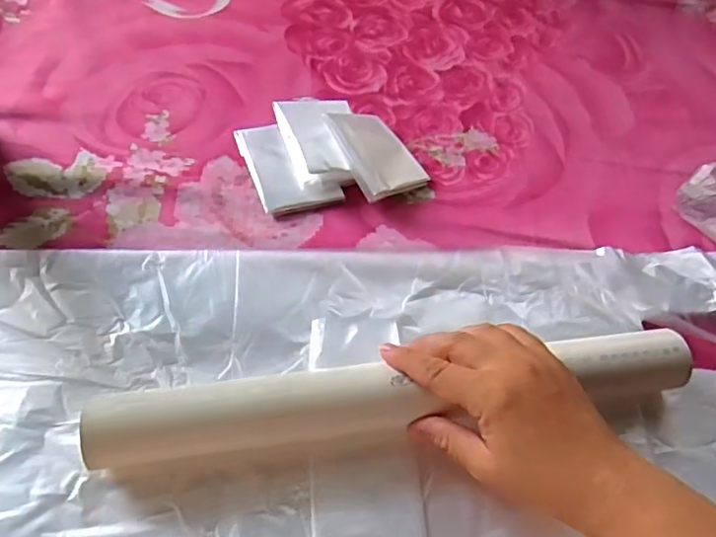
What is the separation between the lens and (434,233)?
45.0 centimetres

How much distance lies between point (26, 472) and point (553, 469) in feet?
0.92

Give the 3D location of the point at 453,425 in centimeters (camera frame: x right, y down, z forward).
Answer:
(5.3, 8.7, 32.1)

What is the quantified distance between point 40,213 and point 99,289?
0.09 m

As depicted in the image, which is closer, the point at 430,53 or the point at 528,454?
the point at 528,454

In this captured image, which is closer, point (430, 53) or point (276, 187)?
point (276, 187)

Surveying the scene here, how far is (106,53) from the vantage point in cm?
52.5

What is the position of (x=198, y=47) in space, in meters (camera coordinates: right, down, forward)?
(-0.149, -0.206, 0.541)

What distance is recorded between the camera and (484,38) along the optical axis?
0.60 metres

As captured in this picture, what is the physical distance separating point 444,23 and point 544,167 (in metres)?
0.21

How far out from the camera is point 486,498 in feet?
1.09

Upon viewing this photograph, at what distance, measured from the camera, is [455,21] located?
60.9cm

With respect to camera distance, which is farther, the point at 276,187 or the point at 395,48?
the point at 395,48

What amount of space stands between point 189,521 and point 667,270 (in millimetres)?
373

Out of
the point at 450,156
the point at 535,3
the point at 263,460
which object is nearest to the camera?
the point at 263,460

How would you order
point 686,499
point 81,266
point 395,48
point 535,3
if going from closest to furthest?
point 686,499 → point 81,266 → point 395,48 → point 535,3

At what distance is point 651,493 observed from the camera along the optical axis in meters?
0.27

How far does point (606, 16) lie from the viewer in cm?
64.0

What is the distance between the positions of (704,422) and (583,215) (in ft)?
0.59

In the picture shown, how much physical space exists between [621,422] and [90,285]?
0.36m

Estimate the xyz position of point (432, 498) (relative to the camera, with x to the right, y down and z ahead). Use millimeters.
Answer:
(43, 132, 334)

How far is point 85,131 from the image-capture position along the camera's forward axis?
1.548 ft

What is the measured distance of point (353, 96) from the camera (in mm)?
527
